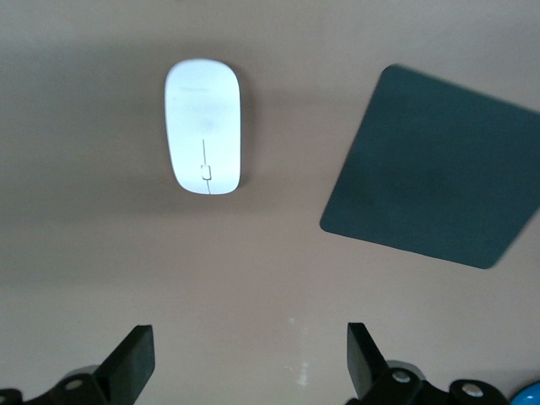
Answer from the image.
[request] The gripper tips — how far from the mouse at [203, 126]? Roughly is fine.
[reply] 6 inches.
